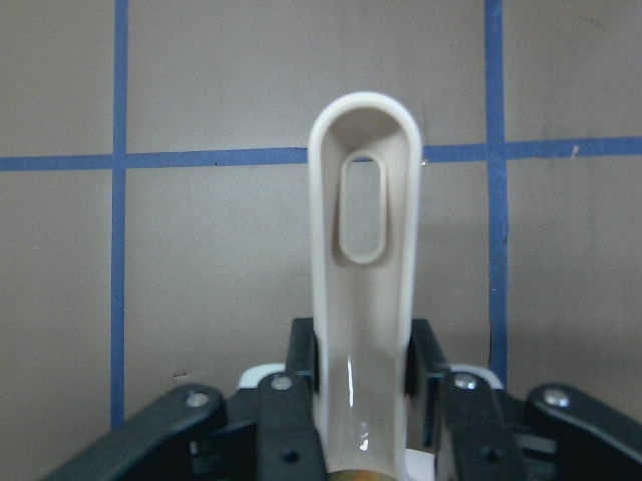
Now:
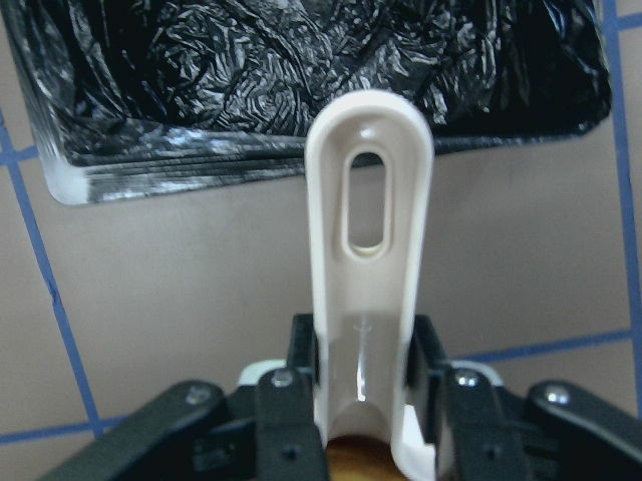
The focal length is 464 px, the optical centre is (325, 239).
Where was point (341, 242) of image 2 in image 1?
moved
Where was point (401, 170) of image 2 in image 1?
moved
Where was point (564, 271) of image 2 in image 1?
out of view
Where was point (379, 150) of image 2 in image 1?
moved
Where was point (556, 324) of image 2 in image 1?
out of view
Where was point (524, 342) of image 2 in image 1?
out of view
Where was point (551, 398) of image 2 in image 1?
on the gripper
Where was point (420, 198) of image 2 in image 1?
moved
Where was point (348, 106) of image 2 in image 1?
moved
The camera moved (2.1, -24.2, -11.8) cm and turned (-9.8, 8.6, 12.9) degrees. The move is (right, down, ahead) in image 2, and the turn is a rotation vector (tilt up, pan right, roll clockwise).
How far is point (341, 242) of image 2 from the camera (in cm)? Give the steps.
In image 1: it moved, so can't triangulate
Depth: about 15.5 cm
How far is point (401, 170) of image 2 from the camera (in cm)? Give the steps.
In image 1: it moved, so can't triangulate
Depth: about 14.1 cm
